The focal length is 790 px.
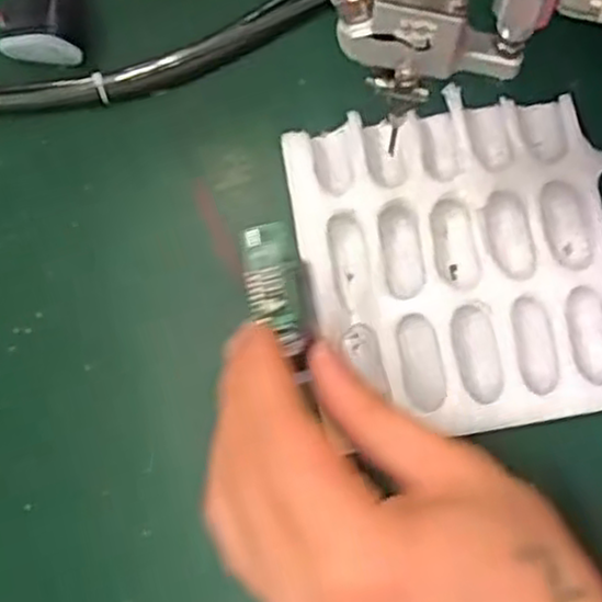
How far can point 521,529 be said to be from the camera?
20.5 centimetres

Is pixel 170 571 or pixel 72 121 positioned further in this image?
pixel 72 121

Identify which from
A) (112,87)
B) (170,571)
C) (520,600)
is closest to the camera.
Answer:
(520,600)

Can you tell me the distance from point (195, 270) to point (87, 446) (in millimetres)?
84

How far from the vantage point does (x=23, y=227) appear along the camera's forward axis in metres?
0.345

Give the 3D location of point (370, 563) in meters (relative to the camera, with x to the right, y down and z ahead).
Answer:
(0.016, 0.062, 0.187)

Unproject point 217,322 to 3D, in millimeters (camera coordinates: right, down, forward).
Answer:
(-35, 9, 334)

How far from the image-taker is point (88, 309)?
337 millimetres

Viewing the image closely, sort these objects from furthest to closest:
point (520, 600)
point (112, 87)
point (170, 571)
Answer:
1. point (112, 87)
2. point (170, 571)
3. point (520, 600)

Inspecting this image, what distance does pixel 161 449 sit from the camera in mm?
322

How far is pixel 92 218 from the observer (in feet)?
1.129

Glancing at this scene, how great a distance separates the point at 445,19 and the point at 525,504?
0.429 ft

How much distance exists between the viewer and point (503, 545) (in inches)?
7.78

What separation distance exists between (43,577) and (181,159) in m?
0.178

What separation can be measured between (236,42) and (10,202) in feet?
0.391

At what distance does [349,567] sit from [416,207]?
0.558ft

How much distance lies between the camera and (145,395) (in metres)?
0.329

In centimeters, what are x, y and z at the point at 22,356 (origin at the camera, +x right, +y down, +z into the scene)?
(-11.4, 2.3, 33.3)

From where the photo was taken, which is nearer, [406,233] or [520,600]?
[520,600]

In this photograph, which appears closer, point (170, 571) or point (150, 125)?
point (170, 571)

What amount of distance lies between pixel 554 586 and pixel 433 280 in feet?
0.461

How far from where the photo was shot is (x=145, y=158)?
0.348 metres

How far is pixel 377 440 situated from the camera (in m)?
0.231
